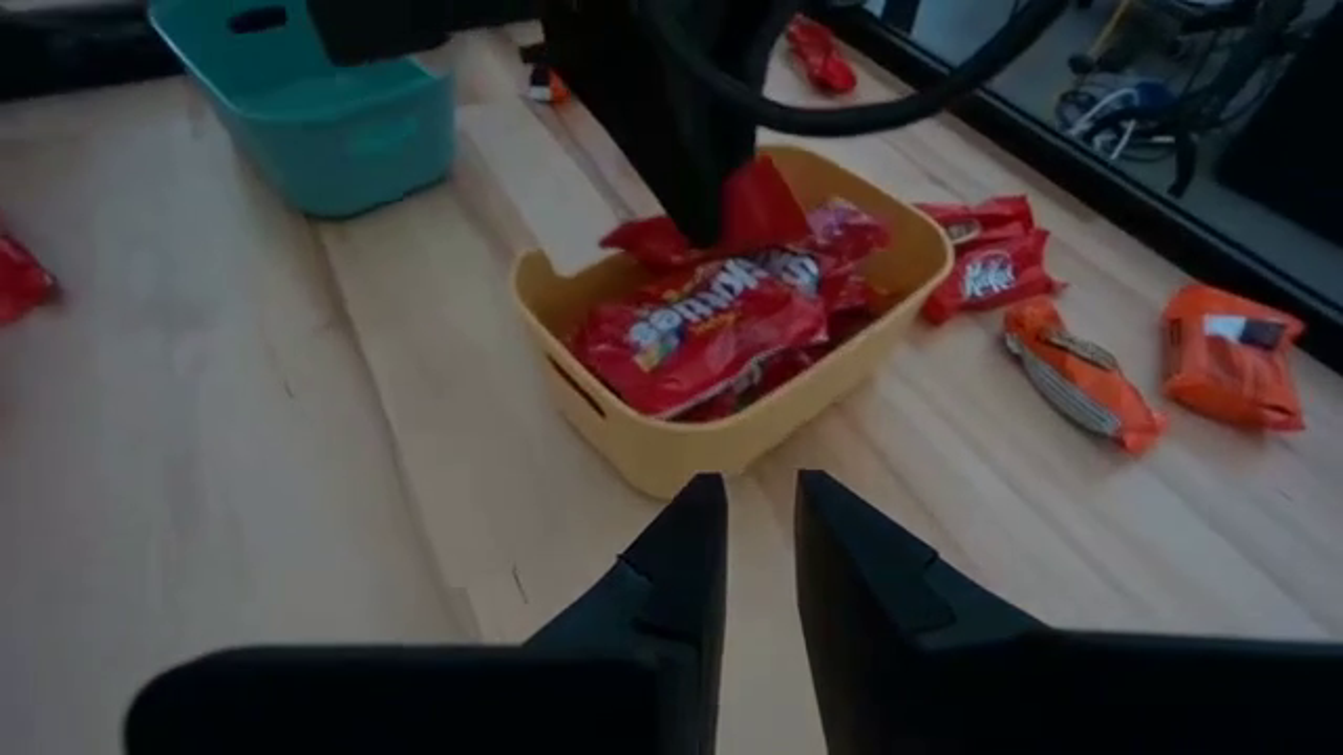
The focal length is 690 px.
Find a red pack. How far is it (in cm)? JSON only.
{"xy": [999, 275], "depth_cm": 32.3}
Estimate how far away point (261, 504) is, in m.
0.236
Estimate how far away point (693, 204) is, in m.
0.212
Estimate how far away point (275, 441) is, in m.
0.252
